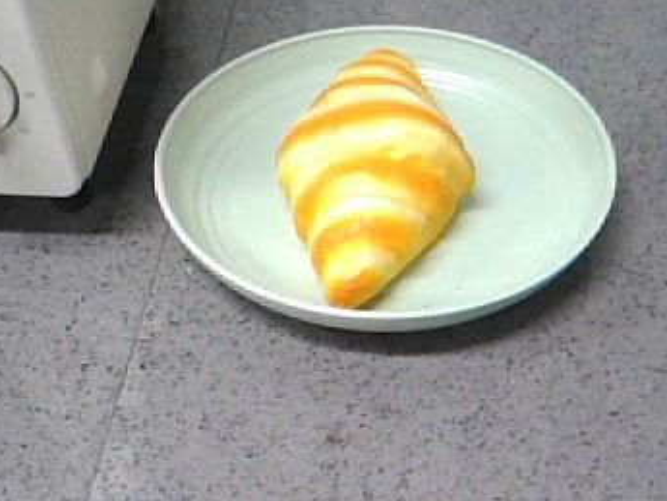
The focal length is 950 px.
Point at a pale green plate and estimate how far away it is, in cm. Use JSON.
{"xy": [538, 142], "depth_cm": 44.0}
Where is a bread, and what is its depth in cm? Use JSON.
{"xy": [374, 165], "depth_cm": 37.8}
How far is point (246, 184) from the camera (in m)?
0.43
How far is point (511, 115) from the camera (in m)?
0.45
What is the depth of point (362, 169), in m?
0.38
